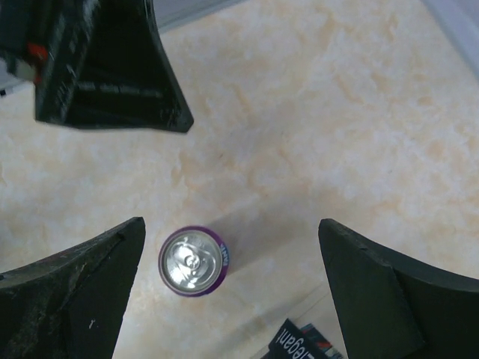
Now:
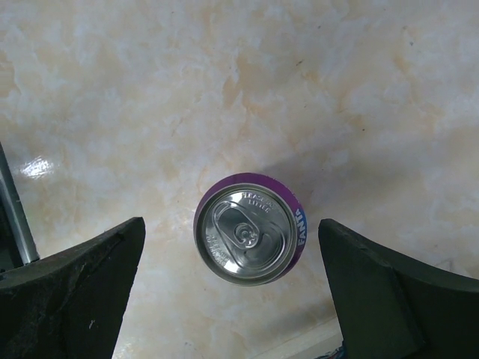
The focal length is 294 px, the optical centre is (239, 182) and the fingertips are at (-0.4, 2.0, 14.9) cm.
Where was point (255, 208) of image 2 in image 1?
[196, 245]
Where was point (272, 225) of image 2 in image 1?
[207, 254]
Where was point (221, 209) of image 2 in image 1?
[176, 248]
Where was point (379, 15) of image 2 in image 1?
[266, 126]
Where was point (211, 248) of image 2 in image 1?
[170, 273]
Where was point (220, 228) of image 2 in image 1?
[176, 259]
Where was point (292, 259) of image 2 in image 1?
[219, 275]
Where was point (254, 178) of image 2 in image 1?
[196, 228]
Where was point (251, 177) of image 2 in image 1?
[193, 228]
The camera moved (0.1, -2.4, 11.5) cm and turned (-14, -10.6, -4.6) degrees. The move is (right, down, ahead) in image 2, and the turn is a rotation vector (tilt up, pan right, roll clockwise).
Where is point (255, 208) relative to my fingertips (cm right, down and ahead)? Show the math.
Same point in image 1: (196, 245)
Lens distortion: small
Without the rotation = (196, 245) rotated by (14, 10.6, 4.6) degrees = (249, 170)
Parallax in y = 170 - 208 = -38 px
Pixels from centre = 170 - 182 = -12 px
Depth = (focal length × move down - pixels from centre × move ahead) / parallax = (294 × (-2.4) - (-12) × 11.5) / (-38) = (-705.6 - (-138)) / (-38) = -567.6 / (-38) = 14.9 cm
Right of the camera = (x - centre x) × depth / focal length = (255 - 239) × 14.9 / 294 = 0.8 cm
Down from the camera = (y - centre y) × depth / focal length = (208 - 182) × 14.9 / 294 = 1.3 cm
Offset = (right, down, depth) - fingertips = (0.8, 1.3, 14.9) - (-0.4, 2.0, 14.9) = (1.2, -0.7, 0.0) cm
If I closed now, would that point be between the fingertips? maybe
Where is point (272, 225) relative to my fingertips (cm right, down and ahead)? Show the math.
Same point in image 1: (207, 254)
Lens distortion: small
Without the rotation = (207, 254) rotated by (14, 10.6, 4.6) degrees = (259, 180)
Parallax in y = 180 - 225 = -45 px
Pixels from centre = 180 - 182 = -2 px
Depth = (focal length × move down - pixels from centre × move ahead) / parallax = (294 × (-2.4) - (-2) × 11.5) / (-45) = (-705.6 - (-23)) / (-45) = -682.6 / (-45) = 15.2 cm
Right of the camera = (x - centre x) × depth / focal length = (272 - 239) × 15.2 / 294 = 1.7 cm
Down from the camera = (y - centre y) × depth / focal length = (225 - 182) × 15.2 / 294 = 2.2 cm
Offset = (right, down, depth) - fingertips = (1.7, 2.2, 15.2) - (-0.4, 2.0, 14.9) = (2.1, 0.2, 0.3) cm
If I closed now, would that point be between the fingertips? maybe
